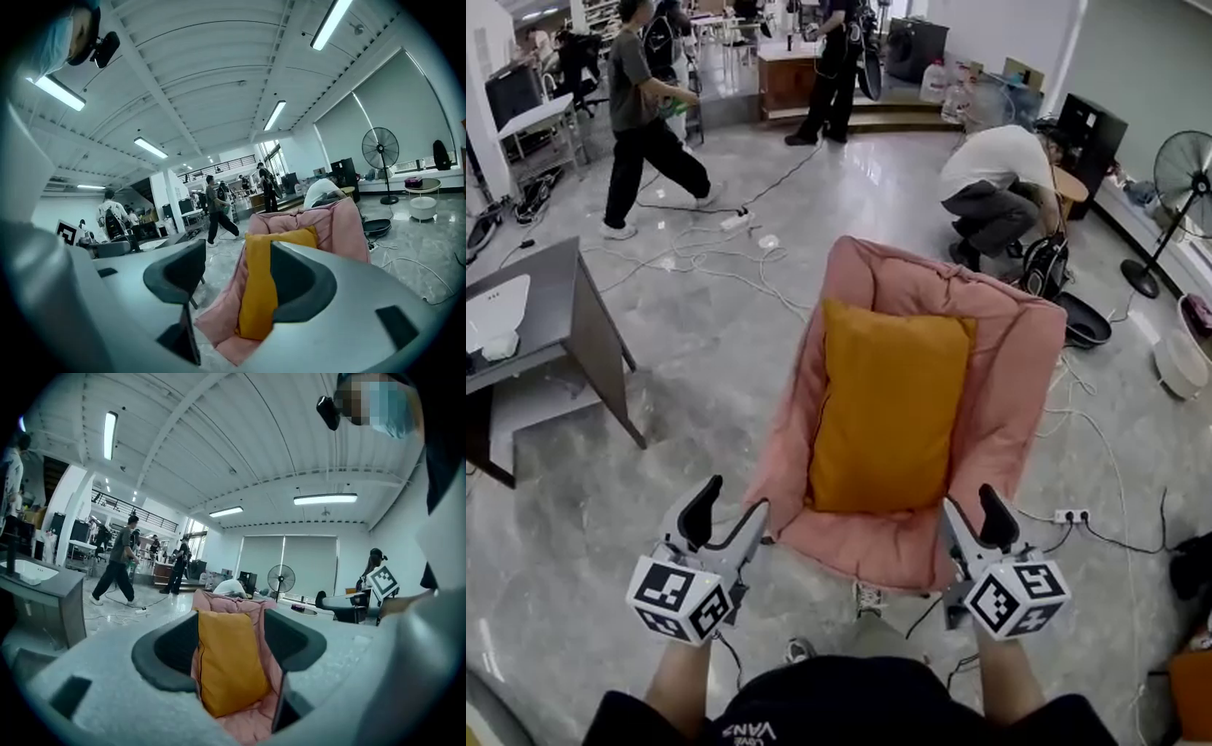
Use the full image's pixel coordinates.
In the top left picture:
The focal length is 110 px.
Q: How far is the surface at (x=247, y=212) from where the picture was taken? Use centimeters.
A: About 390.0 centimeters.
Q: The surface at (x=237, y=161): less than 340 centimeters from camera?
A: Nope.
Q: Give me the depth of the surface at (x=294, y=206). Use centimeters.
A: About 352.1 centimeters.
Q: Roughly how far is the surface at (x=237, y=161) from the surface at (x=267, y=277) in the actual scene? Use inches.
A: About 215.2 inches.
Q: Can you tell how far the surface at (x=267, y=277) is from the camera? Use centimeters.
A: About 39.9 centimeters.
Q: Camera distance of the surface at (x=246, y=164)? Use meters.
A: About 5.591 meters.
